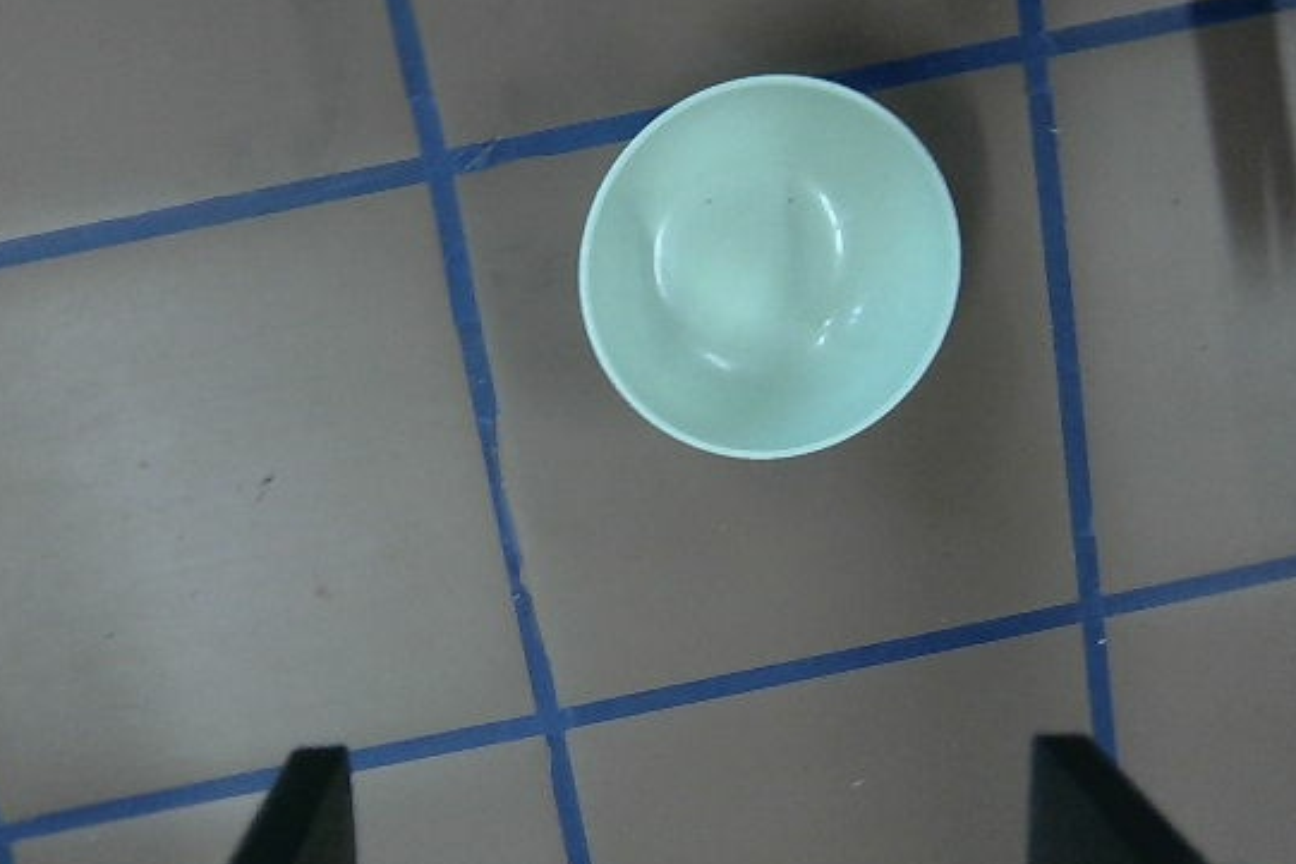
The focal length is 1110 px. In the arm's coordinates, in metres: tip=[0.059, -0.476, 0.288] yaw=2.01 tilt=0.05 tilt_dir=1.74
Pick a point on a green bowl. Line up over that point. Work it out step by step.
Green bowl: pixel (770, 245)
Where the gripper would land: (596, 414)
Offset right in the picture ≈ 0.070 m
Offset up in the picture ≈ 0.067 m
Picture right, in the arm's axes = (cos(yaw), sin(yaw)) = (cos(2.01), sin(2.01)) = (-0.425, 0.905)
Picture up, in the arm's axes = (-sin(yaw), cos(yaw)) = (-0.905, -0.425)
Move = offset right × picture right + offset up × picture up = 0.070 × (-0.425, 0.905) + 0.067 × (-0.905, -0.425) = (-0.090, 0.035) m
Target = tip + move = (0.059, -0.476) + (-0.090, 0.035) = (-0.031, -0.441) m
Distance to move = √((-0.090)² + 0.035²) = 0.097 m
Lined up before the move (within 0.02 m)? 0.097 ≥ 0.02, so no
